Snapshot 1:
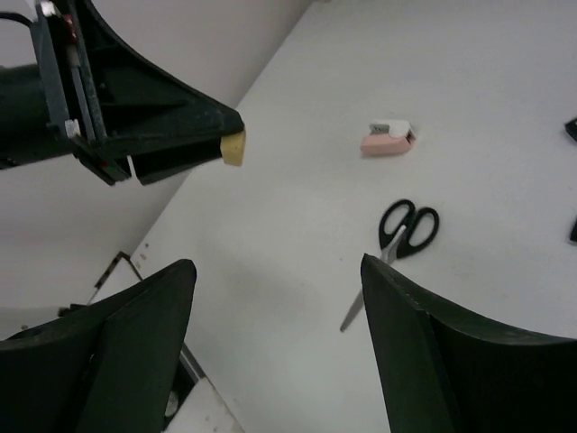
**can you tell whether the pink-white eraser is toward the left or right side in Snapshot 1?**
right

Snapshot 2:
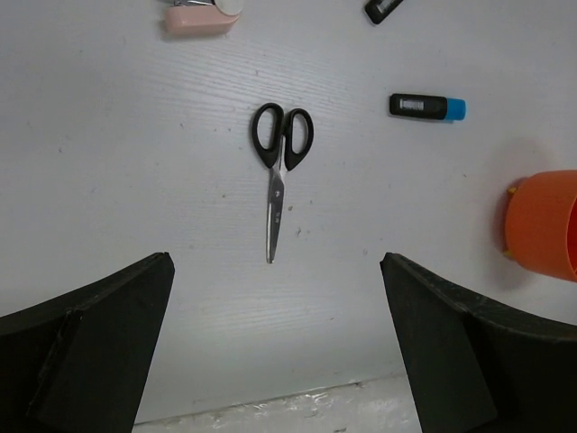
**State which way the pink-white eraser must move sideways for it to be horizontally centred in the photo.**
right

